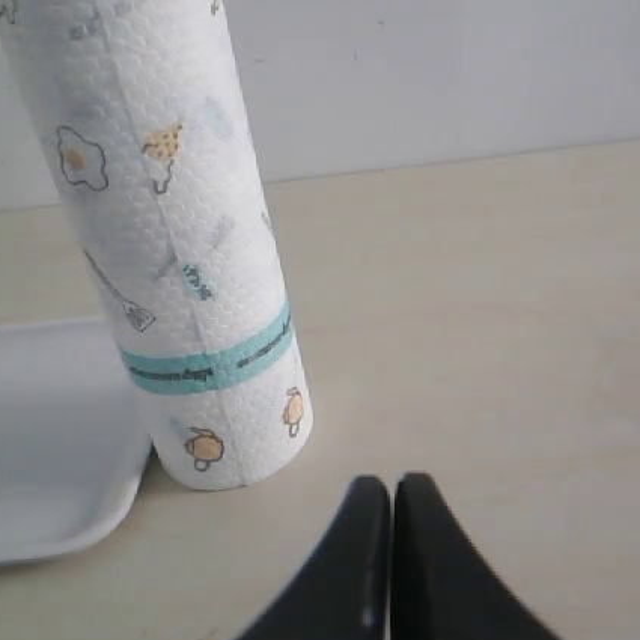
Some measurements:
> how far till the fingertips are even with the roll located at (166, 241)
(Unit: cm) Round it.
That'd be 19 cm.
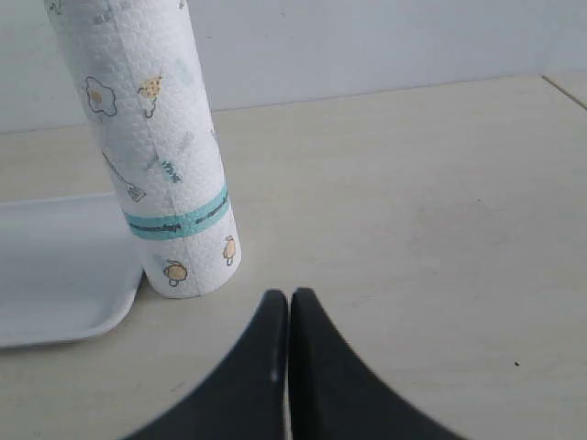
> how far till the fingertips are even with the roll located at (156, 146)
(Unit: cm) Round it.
That'd be 19 cm.
